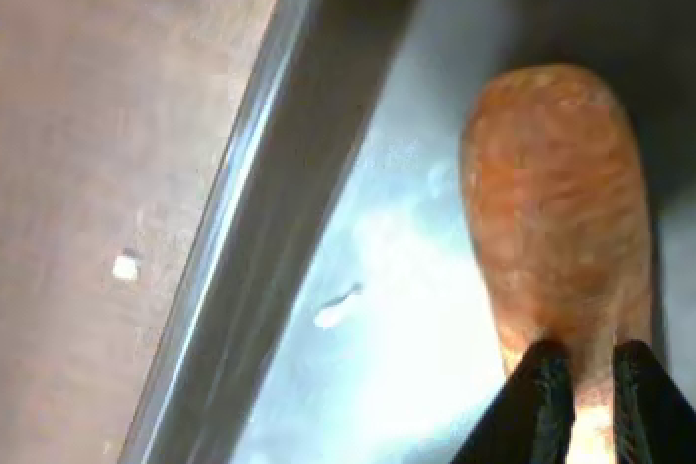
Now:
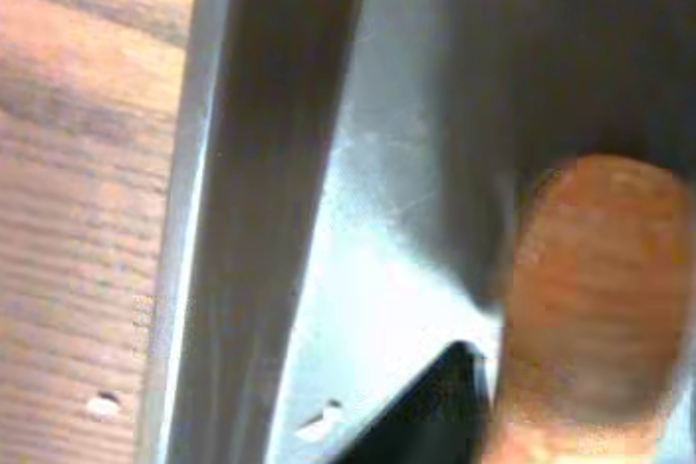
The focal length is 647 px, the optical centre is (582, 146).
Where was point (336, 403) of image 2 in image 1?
[358, 287]
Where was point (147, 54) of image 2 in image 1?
out of view
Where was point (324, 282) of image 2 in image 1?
[368, 175]
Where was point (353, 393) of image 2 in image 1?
[377, 285]
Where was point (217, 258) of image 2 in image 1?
[270, 139]
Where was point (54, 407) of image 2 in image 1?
[82, 265]
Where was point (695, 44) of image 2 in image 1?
out of view
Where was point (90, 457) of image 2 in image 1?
[108, 318]
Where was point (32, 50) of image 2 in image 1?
out of view
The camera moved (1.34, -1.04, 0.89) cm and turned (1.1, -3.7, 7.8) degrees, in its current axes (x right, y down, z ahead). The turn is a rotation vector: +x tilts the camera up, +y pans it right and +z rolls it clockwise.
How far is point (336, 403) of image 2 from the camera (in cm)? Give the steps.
In image 1: (358, 287)
Lens distortion: small
Without the rotation = (358, 287) rotated by (-1.1, 3.7, -7.8) degrees = (424, 323)
Parallax in x = 424 - 336 = 88 px
Pixels from centre = 424 - 582 = -158 px
Depth = (focal length × move right - pixels from centre × move ahead) / parallax = (647 × 1.34 - (-158) × 0.89) / 88 = (866.98 - (-140.62)) / 88 = 1007.6 / 88 = 11.5 cm
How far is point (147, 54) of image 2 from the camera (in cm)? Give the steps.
In image 1: out of view, so can't triangulate
Estimated depth ≈ 9.4 cm
